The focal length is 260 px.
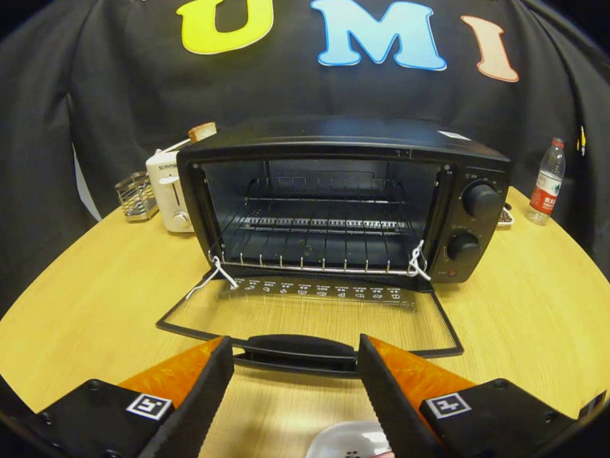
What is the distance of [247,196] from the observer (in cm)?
37.3

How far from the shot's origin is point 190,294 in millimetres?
272

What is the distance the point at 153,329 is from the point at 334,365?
20.2cm

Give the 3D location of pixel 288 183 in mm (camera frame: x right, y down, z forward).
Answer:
(-27, -87, 424)

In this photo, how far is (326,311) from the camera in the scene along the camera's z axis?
26.0 cm

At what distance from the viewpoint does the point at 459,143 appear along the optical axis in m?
0.212

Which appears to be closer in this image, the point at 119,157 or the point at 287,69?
the point at 287,69

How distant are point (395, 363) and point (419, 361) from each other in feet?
0.040

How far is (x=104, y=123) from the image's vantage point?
54.7cm

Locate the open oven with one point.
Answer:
(342, 199)

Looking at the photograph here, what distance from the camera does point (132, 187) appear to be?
1.418 ft

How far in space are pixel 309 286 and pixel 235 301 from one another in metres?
0.088

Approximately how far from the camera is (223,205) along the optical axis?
28.9 centimetres

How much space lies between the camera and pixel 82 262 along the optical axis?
0.319 m

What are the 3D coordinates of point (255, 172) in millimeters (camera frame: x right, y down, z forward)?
(-80, -104, 399)

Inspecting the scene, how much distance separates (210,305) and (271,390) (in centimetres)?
13.0

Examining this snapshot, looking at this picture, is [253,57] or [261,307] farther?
[253,57]

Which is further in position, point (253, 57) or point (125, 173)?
point (125, 173)
